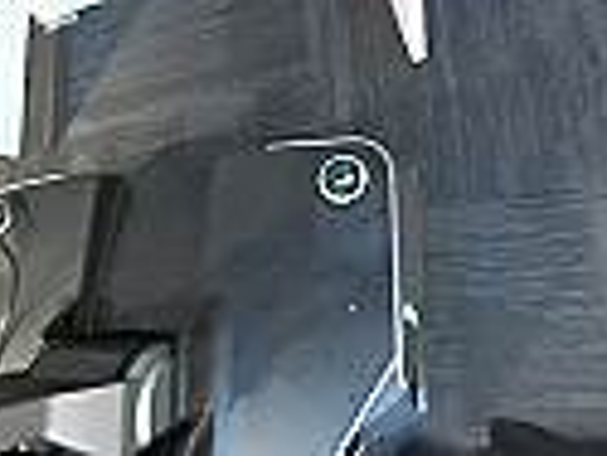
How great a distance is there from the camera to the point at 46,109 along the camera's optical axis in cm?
99.8

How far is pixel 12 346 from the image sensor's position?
568mm

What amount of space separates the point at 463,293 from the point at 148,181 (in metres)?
0.529

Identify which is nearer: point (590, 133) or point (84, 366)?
point (84, 366)

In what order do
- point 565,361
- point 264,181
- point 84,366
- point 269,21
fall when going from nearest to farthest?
point 84,366, point 264,181, point 565,361, point 269,21

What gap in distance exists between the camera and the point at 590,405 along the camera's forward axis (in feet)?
2.088

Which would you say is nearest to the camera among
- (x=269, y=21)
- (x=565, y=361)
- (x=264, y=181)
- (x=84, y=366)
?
(x=84, y=366)

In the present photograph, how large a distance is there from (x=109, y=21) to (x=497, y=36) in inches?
32.83

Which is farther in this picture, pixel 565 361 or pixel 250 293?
pixel 565 361

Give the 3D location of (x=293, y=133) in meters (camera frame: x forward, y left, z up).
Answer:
(0.816, 0.020, 0.182)

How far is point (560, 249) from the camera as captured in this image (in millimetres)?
671

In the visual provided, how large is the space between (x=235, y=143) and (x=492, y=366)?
0.607 metres

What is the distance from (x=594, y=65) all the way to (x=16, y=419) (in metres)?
0.872

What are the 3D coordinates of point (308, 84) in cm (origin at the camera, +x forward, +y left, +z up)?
(81.9, -0.8, 27.6)

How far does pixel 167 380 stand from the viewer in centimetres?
44.2

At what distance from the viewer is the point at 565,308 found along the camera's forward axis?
0.660m

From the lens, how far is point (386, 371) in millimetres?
429

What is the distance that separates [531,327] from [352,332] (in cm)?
37.5

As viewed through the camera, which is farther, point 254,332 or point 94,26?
point 94,26

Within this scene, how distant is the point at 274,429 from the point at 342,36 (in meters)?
0.692

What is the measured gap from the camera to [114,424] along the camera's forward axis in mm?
378

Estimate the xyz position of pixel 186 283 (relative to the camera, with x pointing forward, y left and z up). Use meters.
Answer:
(0.548, 0.153, -0.073)

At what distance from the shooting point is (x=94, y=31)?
981mm
